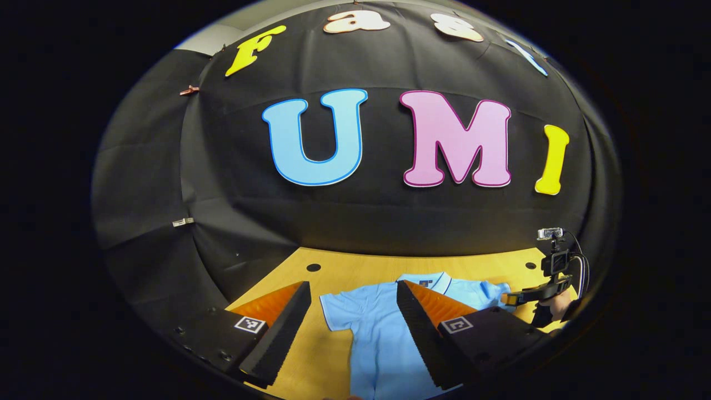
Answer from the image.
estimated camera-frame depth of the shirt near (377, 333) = 28.4 cm
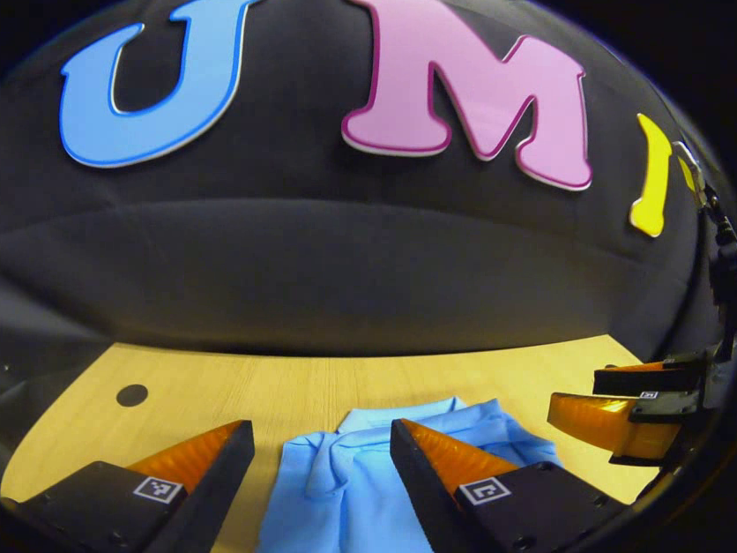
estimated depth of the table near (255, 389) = 31.9 cm
